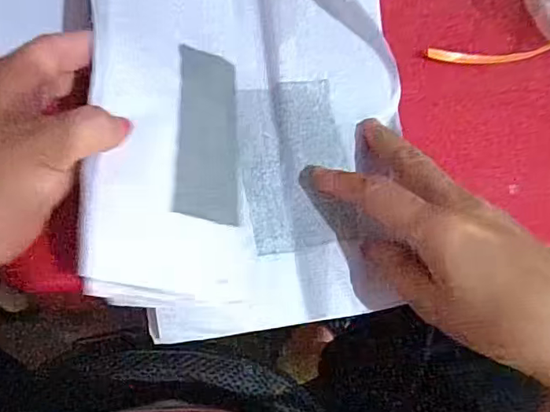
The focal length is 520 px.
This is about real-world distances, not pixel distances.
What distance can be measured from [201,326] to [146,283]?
43 millimetres

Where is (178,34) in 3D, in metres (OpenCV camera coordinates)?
(-0.059, -0.099, 0.313)

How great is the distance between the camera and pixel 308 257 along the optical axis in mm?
317

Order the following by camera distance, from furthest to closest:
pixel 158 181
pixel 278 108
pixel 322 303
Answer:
pixel 278 108 > pixel 322 303 > pixel 158 181

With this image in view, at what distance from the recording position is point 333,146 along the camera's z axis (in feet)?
1.113

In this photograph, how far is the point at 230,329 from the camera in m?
0.290

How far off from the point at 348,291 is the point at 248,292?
0.061m

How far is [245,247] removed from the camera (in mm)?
304

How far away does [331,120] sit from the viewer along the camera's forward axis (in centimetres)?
34.5

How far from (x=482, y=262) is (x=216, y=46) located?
0.198 m

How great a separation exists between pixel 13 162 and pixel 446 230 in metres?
0.200

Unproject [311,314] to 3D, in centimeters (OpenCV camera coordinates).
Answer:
(2.0, 6.5, 30.8)

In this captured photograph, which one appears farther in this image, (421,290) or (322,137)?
(322,137)

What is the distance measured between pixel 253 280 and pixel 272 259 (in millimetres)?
19

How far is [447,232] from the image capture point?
263 mm

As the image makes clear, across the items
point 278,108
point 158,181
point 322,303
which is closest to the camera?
point 158,181

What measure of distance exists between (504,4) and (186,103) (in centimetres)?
23.1

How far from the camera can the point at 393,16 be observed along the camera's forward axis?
39.6 centimetres

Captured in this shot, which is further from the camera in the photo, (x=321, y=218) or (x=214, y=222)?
(x=321, y=218)

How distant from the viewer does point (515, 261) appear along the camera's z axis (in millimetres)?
257

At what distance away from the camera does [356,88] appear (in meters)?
0.351

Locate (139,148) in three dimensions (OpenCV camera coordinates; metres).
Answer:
(-0.072, -0.029, 0.269)
